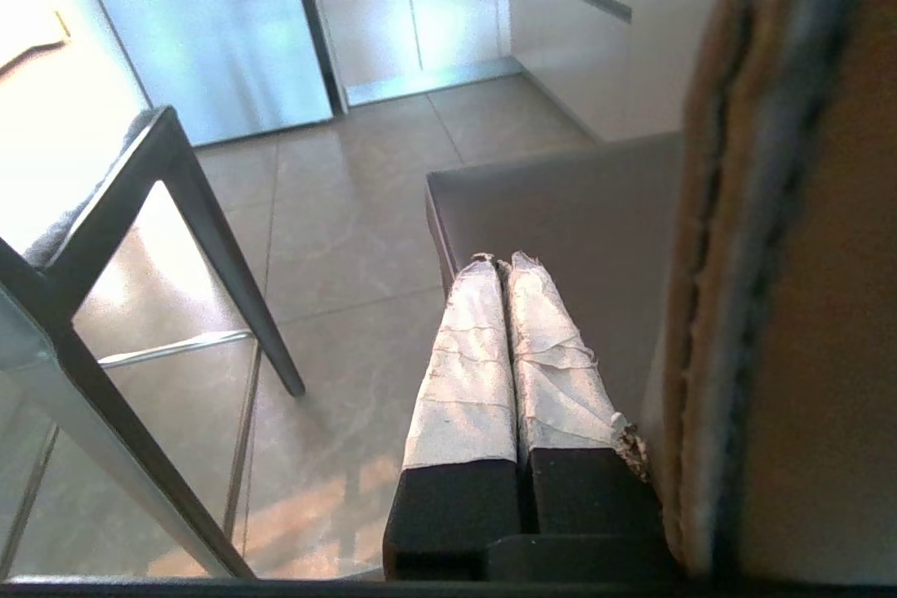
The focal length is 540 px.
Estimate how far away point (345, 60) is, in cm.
201.8
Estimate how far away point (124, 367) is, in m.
1.167
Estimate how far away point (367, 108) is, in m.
2.132
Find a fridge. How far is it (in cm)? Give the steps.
Location: (223, 52)
Edge pixels: (134, 72), (327, 72)
Apparent size = 327 - 134 = 193 px
Physical size ≈ 64.6 cm
Depth = focal length · physical size / apparent size = 540 · 64.6 / 193 = 180.7 cm
